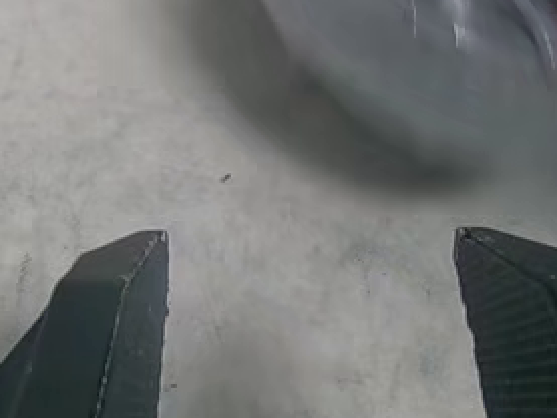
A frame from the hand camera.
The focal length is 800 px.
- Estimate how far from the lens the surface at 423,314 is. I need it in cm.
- ~15.1 centimeters
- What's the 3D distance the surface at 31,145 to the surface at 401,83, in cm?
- ~7.4 centimeters
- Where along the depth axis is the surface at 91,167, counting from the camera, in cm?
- ~15.3 centimeters
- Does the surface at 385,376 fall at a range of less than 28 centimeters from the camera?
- yes
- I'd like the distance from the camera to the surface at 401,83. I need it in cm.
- ~16.0 centimeters
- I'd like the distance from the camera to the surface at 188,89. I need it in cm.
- ~17.3 centimeters
